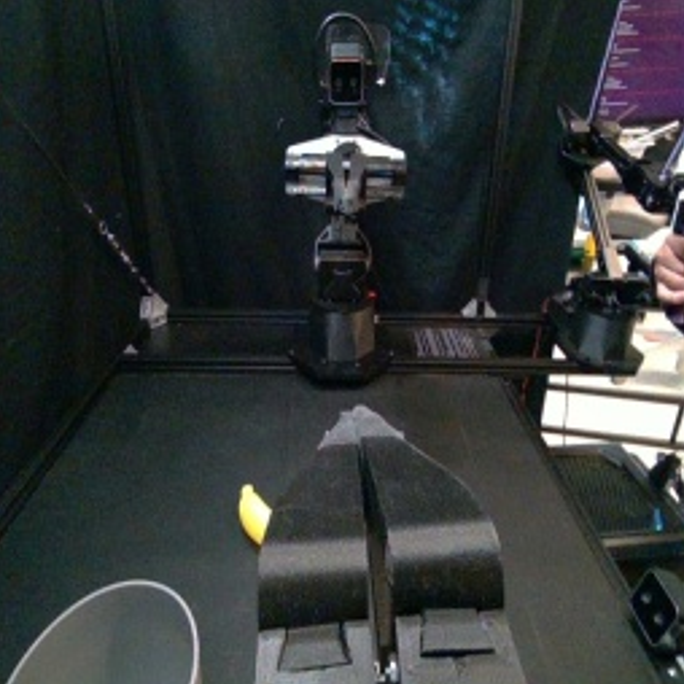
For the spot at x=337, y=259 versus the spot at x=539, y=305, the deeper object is the spot at x=539, y=305.
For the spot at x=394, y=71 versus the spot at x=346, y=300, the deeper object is the spot at x=394, y=71.
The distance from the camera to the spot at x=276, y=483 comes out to 0.573 meters.
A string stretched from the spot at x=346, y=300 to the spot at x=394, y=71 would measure 0.428 meters.
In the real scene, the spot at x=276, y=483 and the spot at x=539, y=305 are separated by 0.807 meters, point to point.
